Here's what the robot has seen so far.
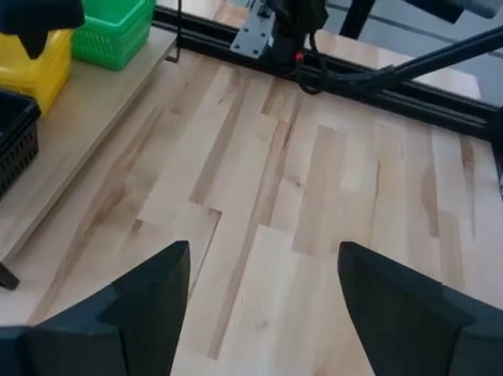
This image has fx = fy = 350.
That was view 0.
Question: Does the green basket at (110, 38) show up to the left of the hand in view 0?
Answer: Yep

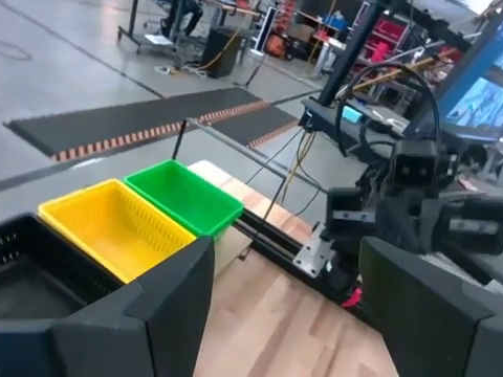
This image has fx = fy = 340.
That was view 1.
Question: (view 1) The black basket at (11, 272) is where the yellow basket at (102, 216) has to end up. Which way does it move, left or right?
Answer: Left

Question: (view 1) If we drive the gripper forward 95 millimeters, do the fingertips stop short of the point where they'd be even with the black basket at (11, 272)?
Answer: Yep

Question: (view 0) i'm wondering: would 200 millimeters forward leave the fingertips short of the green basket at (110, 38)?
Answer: Yep

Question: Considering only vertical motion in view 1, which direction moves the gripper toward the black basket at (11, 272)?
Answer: Down

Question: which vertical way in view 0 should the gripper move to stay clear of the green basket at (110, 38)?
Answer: Down

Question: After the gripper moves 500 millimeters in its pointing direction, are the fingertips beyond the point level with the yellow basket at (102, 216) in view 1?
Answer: Yep

